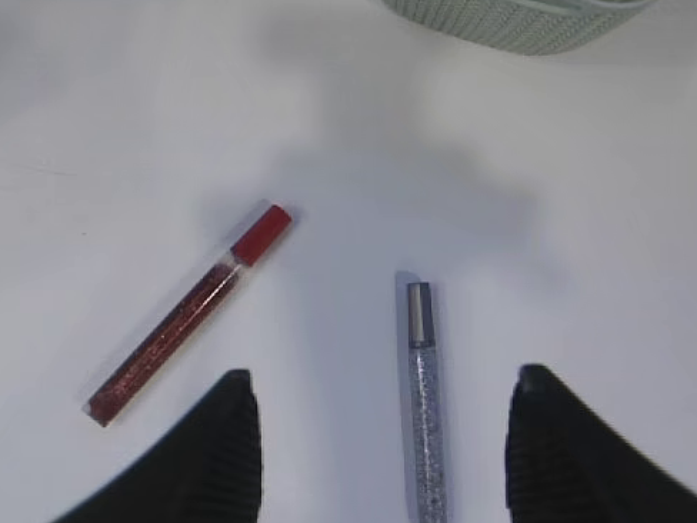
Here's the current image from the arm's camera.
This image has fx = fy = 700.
Prompt: Does the gap between the lens and the spot at (486, 155) exceed 270 millimetres? Write 1 for yes and 0 for no.
Response: 1

Prompt: Could you check if the spot at (323, 389) is closer to the camera than 790 millimetres? Write 1 for yes and 0 for no.
Response: 1

Prompt: What's the length of the vector from the spot at (532, 270) to the spot at (486, 155)?
Response: 67 millimetres

Prompt: Please report the distance between the lens and the spot at (532, 270).
Response: 370 millimetres

Prompt: How far is the spot at (487, 365) from where the picture was taken?
Response: 362 millimetres

Prompt: In this picture, how far from the camera is the spot at (54, 0)?
Response: 366 millimetres

Prompt: How far away does the spot at (523, 205) sit from the point where this was shot?
Response: 374 millimetres

